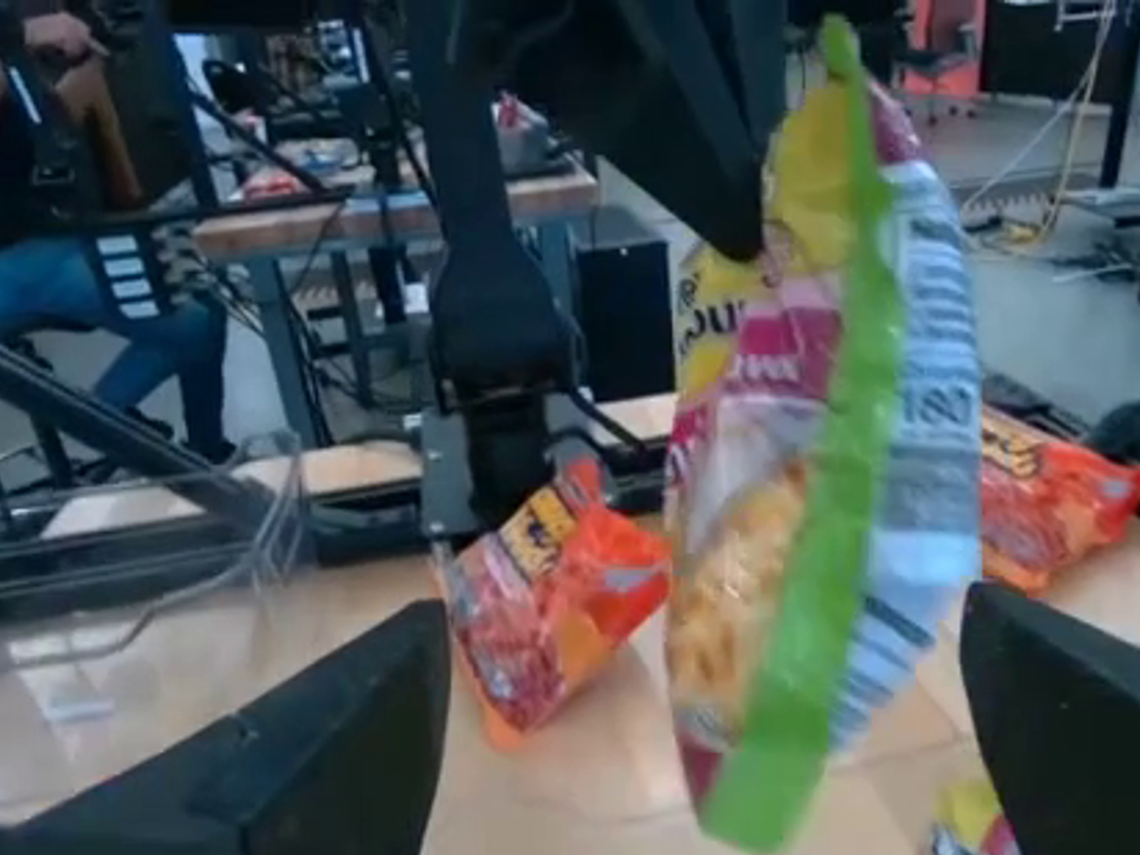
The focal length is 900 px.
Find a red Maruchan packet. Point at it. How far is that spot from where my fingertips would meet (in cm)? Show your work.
Where the fingertips would meet: pixel (689, 653), depth ≈ 10.9 cm
Red Maruchan packet: pixel (560, 579), depth ≈ 43.7 cm
Forward = object depth − fingertip depth = 43.7 − 10.9 = 32.8 cm
Right of the fingertips ≈ -3.1 cm
Down from the fingertips ≈ 2.0 cm
Distance = √(forward² + right² + down²) = √(32.8² + (-3.1)² + 2.0²) = 33.0 cm
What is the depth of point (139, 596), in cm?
55.2
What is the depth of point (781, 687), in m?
0.132
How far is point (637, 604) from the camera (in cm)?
42.5
